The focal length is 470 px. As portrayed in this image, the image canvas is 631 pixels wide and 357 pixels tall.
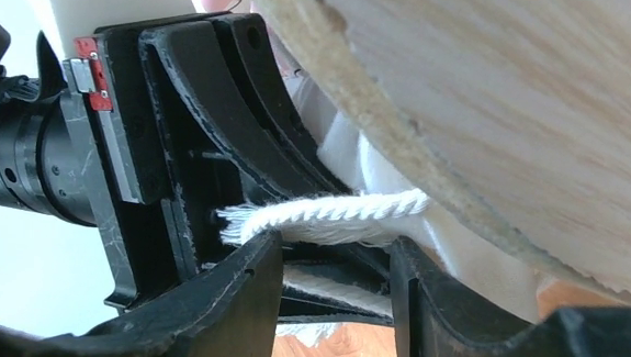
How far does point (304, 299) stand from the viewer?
16.3cm

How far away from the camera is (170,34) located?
13.2 cm

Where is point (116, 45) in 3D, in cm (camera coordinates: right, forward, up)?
(-5.2, 12.9, 3.5)

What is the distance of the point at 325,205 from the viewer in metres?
0.144

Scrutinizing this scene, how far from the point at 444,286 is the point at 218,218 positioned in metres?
0.086

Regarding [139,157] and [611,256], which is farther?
[139,157]

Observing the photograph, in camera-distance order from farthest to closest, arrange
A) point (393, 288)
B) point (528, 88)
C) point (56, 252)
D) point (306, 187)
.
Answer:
point (56, 252) → point (306, 187) → point (393, 288) → point (528, 88)

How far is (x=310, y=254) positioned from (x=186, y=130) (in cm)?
5.5

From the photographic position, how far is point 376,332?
1.036ft

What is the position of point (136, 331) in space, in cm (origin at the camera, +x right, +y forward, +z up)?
(-2.8, 7.6, -2.4)

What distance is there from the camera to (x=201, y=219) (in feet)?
0.504

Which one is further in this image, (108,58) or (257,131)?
(257,131)

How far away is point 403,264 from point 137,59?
0.091m

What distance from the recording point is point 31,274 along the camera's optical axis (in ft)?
2.684

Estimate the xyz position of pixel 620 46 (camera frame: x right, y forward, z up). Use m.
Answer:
(0.038, 0.055, 0.016)

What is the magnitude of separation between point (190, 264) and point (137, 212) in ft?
0.078

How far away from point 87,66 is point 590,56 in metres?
0.122

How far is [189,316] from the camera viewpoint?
8.4cm

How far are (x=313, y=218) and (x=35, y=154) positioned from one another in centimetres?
10.2

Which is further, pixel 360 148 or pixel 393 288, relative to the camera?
pixel 360 148

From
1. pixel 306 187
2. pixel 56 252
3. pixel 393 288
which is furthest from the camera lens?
pixel 56 252

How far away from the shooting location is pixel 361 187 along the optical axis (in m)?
0.156

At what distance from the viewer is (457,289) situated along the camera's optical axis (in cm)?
9.3
